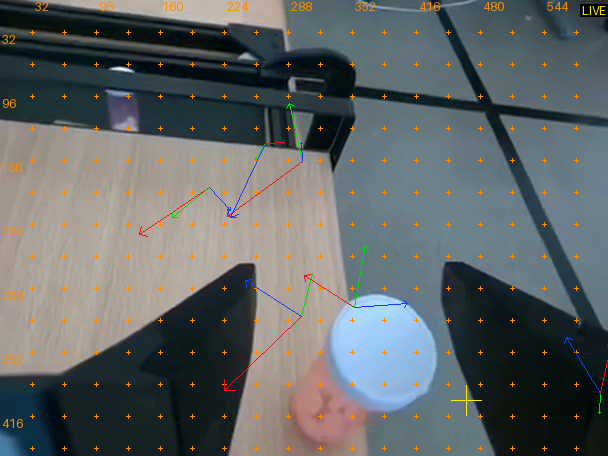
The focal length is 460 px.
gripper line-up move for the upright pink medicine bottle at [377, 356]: right by 0.01 meters, down by 0.02 meters
